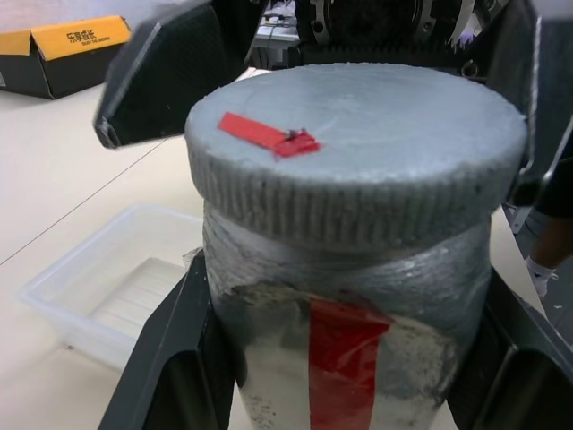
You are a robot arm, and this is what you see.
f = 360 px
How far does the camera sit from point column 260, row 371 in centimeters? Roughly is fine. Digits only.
7
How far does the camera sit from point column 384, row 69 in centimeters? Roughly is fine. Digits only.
7
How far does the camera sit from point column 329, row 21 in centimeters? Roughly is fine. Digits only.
11
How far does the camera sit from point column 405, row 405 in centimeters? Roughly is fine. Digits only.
6
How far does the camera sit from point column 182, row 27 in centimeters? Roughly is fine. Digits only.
7
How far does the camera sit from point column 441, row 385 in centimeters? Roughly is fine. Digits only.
6
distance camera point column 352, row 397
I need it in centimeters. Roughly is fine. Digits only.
6
